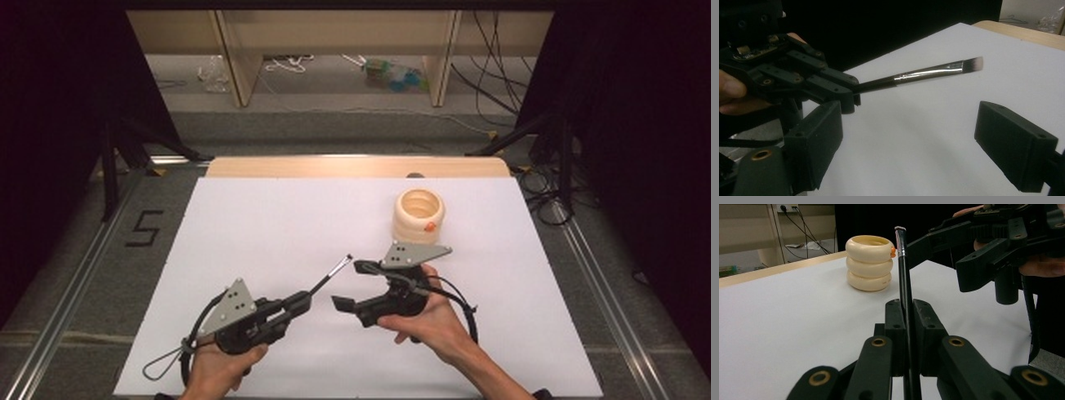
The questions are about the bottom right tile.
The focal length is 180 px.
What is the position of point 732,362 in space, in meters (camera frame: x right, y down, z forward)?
(-0.188, 0.072, 0.208)

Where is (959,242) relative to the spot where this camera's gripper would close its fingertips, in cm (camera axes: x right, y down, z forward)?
(6.0, -6.8, 7.1)

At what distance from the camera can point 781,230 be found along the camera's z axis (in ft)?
4.653

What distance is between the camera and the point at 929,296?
1.280ft

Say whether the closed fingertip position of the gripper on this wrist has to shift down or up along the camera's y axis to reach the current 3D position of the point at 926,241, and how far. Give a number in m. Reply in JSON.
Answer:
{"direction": "up", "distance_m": 0.068}

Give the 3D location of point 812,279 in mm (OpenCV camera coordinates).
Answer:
(-178, -50, 399)

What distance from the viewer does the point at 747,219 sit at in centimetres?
125.3

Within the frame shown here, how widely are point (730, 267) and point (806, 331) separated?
1.953 m

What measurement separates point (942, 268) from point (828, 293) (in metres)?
0.354

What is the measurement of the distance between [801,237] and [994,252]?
1.748 m

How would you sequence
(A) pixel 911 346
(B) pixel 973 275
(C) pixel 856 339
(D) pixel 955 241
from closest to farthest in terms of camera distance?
(A) pixel 911 346 < (B) pixel 973 275 < (D) pixel 955 241 < (C) pixel 856 339

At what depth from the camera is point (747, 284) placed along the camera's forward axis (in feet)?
1.153

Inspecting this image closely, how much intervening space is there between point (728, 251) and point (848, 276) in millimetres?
1456

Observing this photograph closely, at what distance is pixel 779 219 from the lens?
137.0 centimetres

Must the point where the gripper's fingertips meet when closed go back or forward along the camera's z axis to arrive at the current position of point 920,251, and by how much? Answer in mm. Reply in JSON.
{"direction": "forward", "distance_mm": 72}

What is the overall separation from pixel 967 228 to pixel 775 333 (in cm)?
28.1

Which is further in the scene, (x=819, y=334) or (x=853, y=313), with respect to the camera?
(x=853, y=313)

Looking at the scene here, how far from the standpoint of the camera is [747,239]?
1.312m

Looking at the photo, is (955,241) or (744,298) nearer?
(955,241)

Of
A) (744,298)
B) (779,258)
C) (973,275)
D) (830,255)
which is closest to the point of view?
(973,275)

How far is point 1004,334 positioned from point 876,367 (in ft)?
1.091

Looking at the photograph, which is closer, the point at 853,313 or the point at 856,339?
the point at 856,339

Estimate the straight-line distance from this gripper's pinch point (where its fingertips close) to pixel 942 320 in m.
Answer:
0.229

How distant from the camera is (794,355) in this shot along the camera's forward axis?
8.84 inches

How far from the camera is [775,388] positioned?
18.7 centimetres

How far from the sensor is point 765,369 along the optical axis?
0.205 m

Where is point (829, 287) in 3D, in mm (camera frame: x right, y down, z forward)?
(-131, -30, 377)
